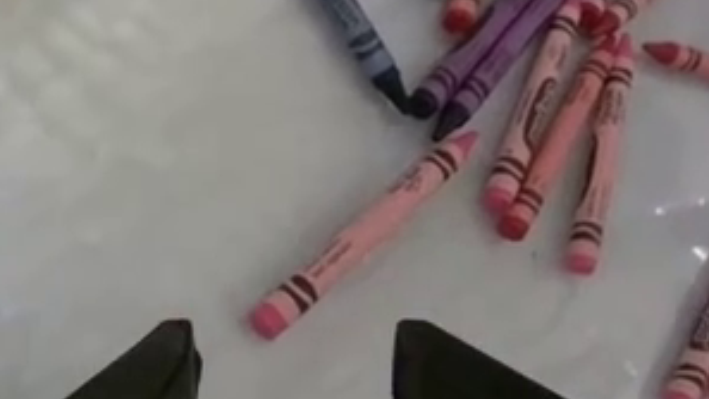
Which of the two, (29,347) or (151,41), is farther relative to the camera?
(151,41)

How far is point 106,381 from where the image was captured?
8.2cm

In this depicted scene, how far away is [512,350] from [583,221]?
50 mm

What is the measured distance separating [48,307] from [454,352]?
0.309 ft

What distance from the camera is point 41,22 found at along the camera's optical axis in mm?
172

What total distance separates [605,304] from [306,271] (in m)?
0.111

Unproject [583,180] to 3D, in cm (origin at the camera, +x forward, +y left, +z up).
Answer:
(26.4, -7.2, 0.6)

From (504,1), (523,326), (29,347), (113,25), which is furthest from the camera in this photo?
(504,1)

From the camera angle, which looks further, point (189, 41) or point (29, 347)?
point (189, 41)

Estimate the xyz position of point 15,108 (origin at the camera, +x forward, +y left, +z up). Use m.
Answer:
(0.162, 0.075, 0.020)

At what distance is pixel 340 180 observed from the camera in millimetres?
209

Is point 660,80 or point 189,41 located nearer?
point 189,41

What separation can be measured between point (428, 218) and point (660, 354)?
0.095 m

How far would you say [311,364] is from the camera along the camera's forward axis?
0.611ft

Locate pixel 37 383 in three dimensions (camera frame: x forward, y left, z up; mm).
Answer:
(147, 64, -37)

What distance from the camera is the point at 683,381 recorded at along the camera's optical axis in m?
0.258

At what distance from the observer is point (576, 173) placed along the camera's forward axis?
264mm

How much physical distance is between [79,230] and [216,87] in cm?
5.4

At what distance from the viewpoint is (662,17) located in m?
0.320

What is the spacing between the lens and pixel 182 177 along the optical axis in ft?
0.595

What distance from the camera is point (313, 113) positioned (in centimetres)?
21.1

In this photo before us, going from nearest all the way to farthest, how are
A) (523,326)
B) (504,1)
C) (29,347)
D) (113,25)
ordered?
1. (29,347)
2. (113,25)
3. (523,326)
4. (504,1)

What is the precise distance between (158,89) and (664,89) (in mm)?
202
